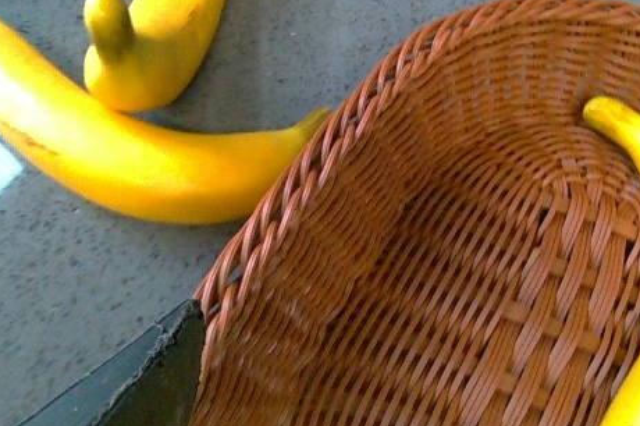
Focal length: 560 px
**To spot the wicker basket near (433, 302) near the end of an edge-to-edge sweep of the photo, should the sweep begin at the right or left edge?**
left

**Once the photo is flipped top to bottom, which side of the frame holds the wicker basket near (433, 302), left or right?**
right

